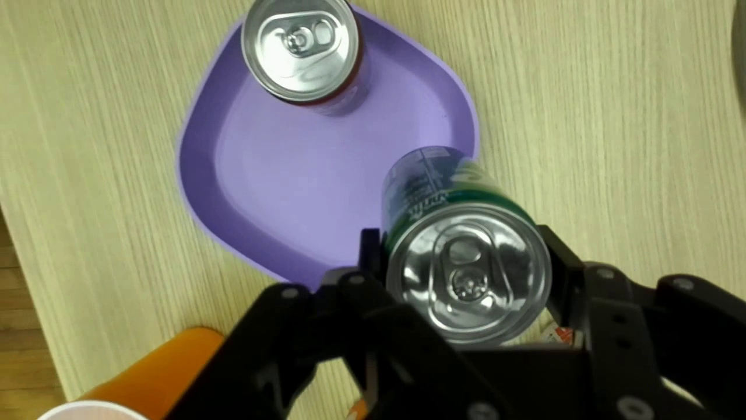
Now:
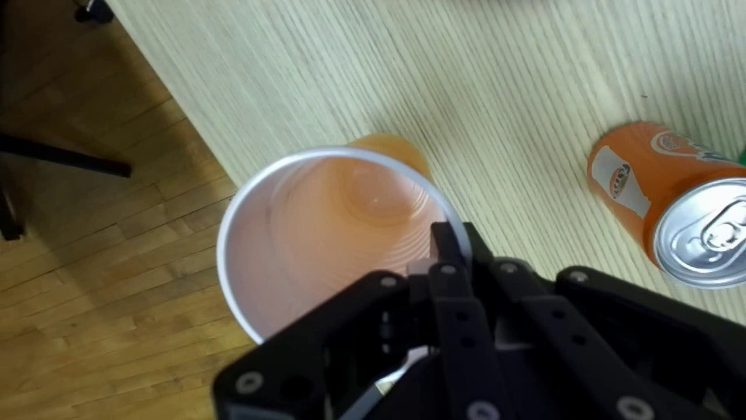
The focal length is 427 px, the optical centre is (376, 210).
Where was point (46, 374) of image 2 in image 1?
out of view
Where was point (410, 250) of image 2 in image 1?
out of view
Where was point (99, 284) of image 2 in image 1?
out of view
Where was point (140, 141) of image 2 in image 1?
hidden
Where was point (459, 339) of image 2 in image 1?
on the gripper
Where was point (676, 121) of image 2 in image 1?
hidden
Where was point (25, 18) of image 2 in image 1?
out of view
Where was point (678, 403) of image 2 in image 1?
on the gripper
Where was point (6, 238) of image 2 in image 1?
out of view
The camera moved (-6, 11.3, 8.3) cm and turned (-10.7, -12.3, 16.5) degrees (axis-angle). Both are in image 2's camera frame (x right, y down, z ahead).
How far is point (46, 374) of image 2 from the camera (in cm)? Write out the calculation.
In image 1: out of view, so can't triangulate
Estimated depth ≈ 165.8 cm
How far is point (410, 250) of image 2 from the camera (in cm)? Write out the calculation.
In image 1: out of view, so can't triangulate
Estimated depth ≈ 22.2 cm
